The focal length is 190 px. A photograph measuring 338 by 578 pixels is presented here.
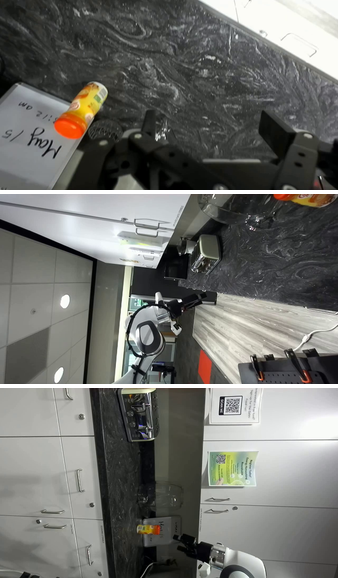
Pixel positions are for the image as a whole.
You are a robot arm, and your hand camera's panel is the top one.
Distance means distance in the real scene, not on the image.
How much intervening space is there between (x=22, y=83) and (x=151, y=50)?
40.8 cm

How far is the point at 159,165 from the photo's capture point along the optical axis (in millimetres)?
90

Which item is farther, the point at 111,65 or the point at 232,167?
the point at 111,65

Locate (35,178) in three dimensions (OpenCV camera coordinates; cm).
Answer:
(-34.2, 21.0, 49.2)

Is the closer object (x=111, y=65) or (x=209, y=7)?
(x=209, y=7)

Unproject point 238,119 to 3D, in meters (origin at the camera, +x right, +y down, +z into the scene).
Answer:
(0.173, 0.061, 0.490)

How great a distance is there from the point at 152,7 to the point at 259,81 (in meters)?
0.268

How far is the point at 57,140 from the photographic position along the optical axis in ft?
1.739

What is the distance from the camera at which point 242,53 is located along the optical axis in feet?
1.268

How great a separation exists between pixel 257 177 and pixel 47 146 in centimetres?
57.7

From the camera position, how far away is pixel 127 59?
1.451ft

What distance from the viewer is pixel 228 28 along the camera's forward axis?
1.198ft

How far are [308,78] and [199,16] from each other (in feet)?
0.858

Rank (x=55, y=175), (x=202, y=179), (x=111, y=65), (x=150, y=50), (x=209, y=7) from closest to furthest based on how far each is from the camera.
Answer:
(x=202, y=179), (x=209, y=7), (x=150, y=50), (x=111, y=65), (x=55, y=175)

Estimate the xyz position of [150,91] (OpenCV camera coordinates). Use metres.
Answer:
(-0.050, -0.010, 0.486)

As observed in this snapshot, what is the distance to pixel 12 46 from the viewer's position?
48.0cm

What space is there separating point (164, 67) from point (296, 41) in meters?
0.276

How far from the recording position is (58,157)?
1.702 ft

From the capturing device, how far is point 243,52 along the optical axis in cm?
38.5

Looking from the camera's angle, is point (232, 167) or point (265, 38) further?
point (265, 38)

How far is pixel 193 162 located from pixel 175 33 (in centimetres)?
33.6

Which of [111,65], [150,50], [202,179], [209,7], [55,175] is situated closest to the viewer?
[202,179]

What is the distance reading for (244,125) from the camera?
0.500 meters
